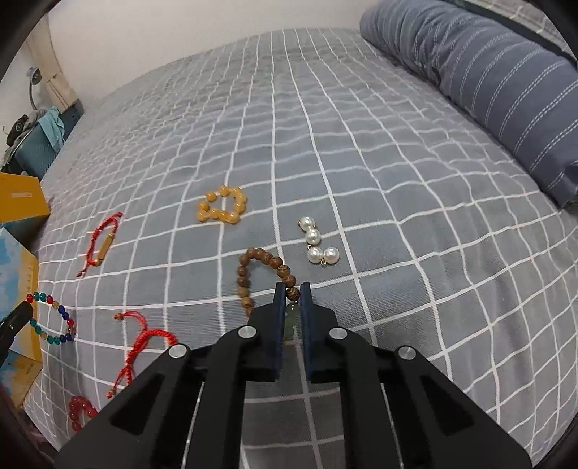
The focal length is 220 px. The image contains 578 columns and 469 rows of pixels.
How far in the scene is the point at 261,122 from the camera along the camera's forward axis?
0.302 meters

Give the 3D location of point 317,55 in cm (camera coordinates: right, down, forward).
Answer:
(7.1, -56.1, 52.7)

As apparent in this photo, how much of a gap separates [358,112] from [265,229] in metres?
0.243

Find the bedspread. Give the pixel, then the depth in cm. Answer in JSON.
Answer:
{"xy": [361, 162], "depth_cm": 22.0}

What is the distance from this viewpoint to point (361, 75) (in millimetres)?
404

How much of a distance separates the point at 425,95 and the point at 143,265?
21.41 inches

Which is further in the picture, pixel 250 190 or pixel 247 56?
pixel 247 56

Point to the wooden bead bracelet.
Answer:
(253,266)

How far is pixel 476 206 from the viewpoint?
0.531ft

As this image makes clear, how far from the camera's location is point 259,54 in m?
0.554

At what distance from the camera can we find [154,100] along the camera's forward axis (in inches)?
20.33

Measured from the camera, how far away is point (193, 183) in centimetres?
23.3

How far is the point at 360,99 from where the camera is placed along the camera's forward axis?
12.70 inches

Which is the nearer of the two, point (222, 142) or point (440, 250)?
point (440, 250)

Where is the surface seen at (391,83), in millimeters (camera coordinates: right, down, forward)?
(210, -330, 371)

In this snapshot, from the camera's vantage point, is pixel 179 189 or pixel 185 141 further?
pixel 185 141

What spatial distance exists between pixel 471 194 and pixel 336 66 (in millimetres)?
495

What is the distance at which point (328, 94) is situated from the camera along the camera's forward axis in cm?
34.3

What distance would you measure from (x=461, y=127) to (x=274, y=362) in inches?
15.68
